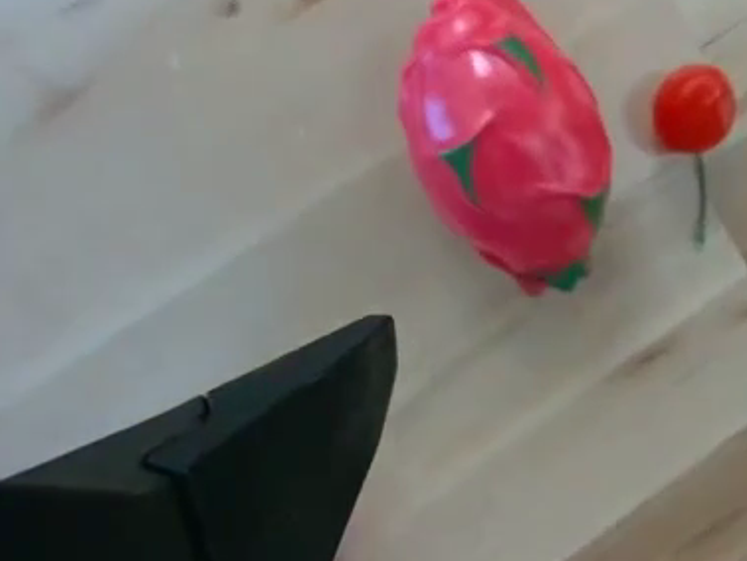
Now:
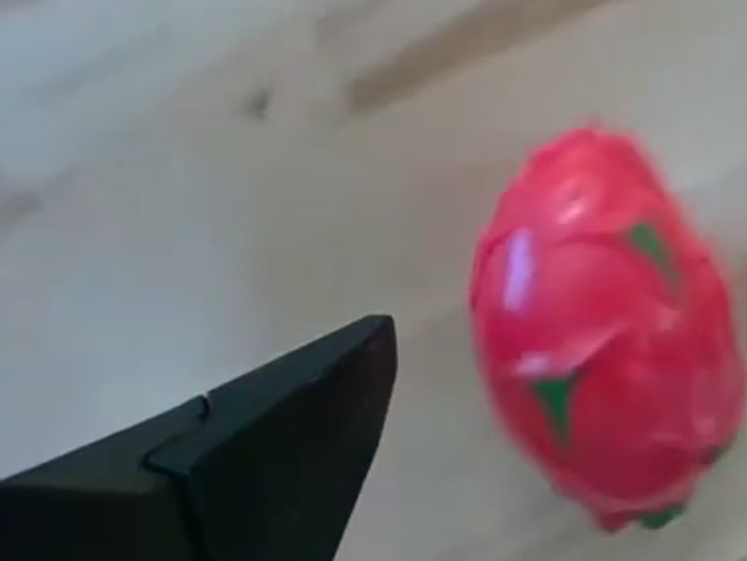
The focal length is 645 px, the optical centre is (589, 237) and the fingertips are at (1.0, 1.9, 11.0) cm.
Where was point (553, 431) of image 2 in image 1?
[464, 187]
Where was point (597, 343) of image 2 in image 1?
[486, 118]
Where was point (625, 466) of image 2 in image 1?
[524, 222]
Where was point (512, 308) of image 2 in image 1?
[424, 105]
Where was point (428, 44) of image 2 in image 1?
out of view
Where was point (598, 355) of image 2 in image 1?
[488, 128]
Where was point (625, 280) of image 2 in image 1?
[501, 73]
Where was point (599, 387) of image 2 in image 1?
[493, 152]
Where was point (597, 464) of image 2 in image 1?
[503, 214]
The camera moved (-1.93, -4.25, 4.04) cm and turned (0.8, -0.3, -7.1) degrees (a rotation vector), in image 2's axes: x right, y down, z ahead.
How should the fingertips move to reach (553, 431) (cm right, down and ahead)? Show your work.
In image 1: (464, 187)
Lens distortion: small
Without the rotation = (464, 187) rotated by (-0.8, 0.3, 7.1) degrees = (474, 181)
Shift in y = 181 - 431 = -250 px
Pixels from centre = 181 - 237 = -56 px
Depth = (focal length * move down - pixels from centre * move ahead) / shift = (645 * (-4.25) - (-56) * 4.04) / (-250) = (-2741.25 - (-226.24)) / (-250) = -2515.01 / (-250) = 10.1 cm
Right of the camera = (x - centre x) * depth / focal length = (553 - 589) * 10.1 / 645 = -0.6 cm
Down from the camera = (y - centre y) * depth / focal length = (431 - 237) * 10.1 / 645 = 3.0 cm
From the fingertips = (right, down, depth) - fingertips = (-0.6, 3.0, 10.1) - (1.0, 1.9, 11.0) = (-1.6, 1.1, -0.9) cm
Would the fingertips close on that exact spot? yes
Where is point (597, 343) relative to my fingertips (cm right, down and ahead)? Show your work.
In image 1: (486, 118)
Lens distortion: small
Without the rotation = (486, 118) rotated by (-0.8, 0.3, 7.1) degrees = (505, 116)
Shift in y = 116 - 343 = -227 px
Pixels from centre = 116 - 237 = -121 px
Depth = (focal length * move down - pixels from centre * move ahead) / shift = (645 * (-4.25) - (-121) * 4.04) / (-227) = (-2741.25 - (-488.84)) / (-227) = -2252.41 / (-227) = 9.9 cm
Right of the camera = (x - centre x) * depth / focal length = (597 - 589) * 9.9 / 645 = 0.1 cm
Down from the camera = (y - centre y) * depth / focal length = (343 - 237) * 9.9 / 645 = 1.6 cm
From the fingertips = (right, down, depth) - fingertips = (0.1, 1.6, 9.9) - (1.0, 1.9, 11.0) = (-0.9, -0.3, -1.1) cm
Would the fingertips close on that exact spot? yes
